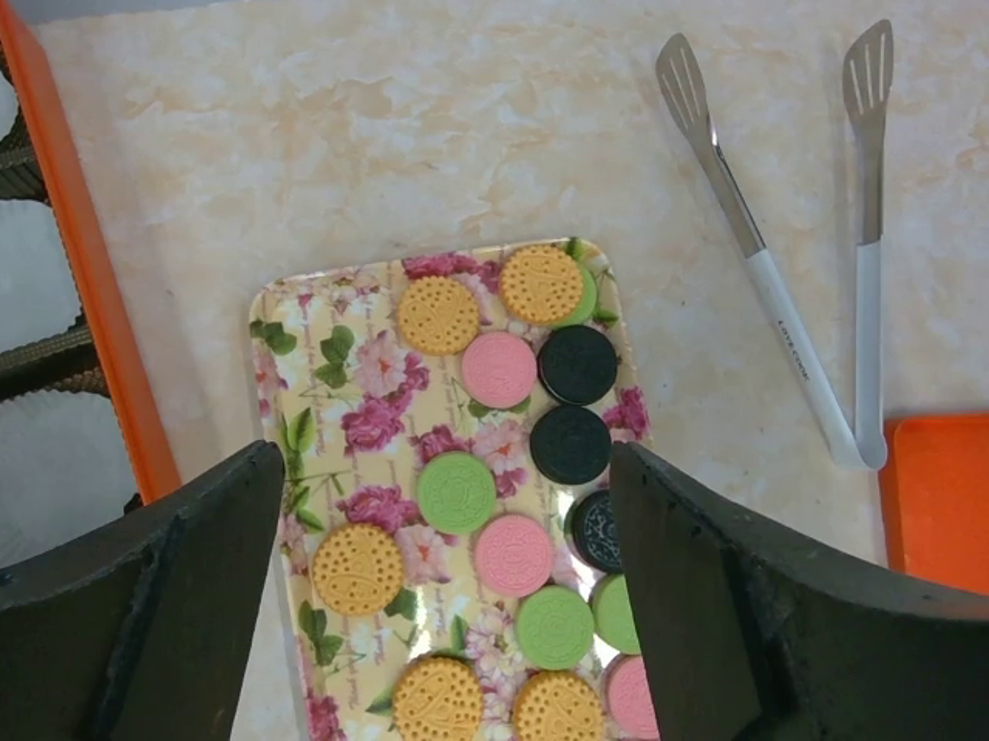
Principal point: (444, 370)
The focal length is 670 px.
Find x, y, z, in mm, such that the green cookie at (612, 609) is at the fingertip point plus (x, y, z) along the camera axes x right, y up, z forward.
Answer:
(94, -113, 220)
